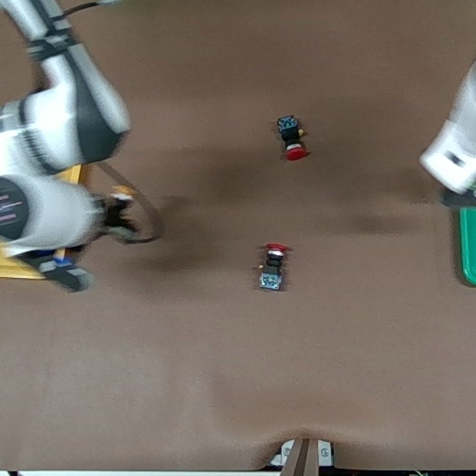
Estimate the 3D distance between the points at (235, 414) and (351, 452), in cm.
19.5
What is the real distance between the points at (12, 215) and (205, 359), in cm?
49.6
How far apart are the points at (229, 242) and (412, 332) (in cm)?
35.4
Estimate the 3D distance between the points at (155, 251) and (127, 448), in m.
0.32
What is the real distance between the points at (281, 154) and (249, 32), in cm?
27.6
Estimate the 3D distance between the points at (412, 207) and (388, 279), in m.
0.14
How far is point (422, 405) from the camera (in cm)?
97.8
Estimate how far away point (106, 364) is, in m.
1.01
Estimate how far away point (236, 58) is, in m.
1.21
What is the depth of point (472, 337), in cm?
101.1
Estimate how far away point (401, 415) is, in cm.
97.4
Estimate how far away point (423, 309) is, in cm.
103.0
